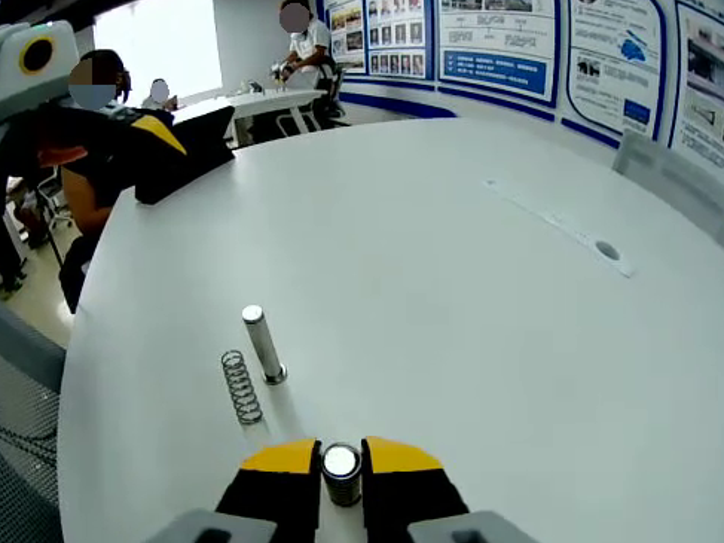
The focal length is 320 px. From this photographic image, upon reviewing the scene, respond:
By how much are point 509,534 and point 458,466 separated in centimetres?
11.2

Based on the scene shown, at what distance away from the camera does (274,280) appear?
0.271 metres

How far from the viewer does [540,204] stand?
0.405 metres

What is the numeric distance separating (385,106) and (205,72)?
248.9cm

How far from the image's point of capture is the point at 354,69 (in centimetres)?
338.7

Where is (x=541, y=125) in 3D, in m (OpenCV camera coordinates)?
(1.277, -1.043, 1.783)

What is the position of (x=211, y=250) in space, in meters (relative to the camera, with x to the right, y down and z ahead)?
(-0.163, -0.025, 0.315)

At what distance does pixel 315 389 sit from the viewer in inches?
7.24

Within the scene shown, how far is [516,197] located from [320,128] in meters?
2.258

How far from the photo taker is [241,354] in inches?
7.82

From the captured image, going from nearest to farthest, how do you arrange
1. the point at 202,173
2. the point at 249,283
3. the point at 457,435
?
the point at 457,435, the point at 249,283, the point at 202,173

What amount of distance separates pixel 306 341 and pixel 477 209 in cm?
28.2

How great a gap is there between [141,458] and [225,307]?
142 mm

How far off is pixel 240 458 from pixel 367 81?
3.948 m

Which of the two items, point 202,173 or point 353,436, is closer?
point 353,436

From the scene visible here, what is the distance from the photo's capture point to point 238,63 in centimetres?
339.1

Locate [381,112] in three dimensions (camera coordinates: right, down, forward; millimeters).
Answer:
(246, -1863, 3338)

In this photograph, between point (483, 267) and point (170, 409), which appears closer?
point (170, 409)

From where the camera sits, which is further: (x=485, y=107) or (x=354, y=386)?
(x=485, y=107)

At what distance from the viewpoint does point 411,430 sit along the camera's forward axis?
0.161 meters

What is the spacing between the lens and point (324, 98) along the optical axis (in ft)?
7.542

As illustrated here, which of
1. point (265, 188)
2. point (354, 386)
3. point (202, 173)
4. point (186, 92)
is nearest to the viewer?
point (354, 386)

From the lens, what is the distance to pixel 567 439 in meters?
0.144
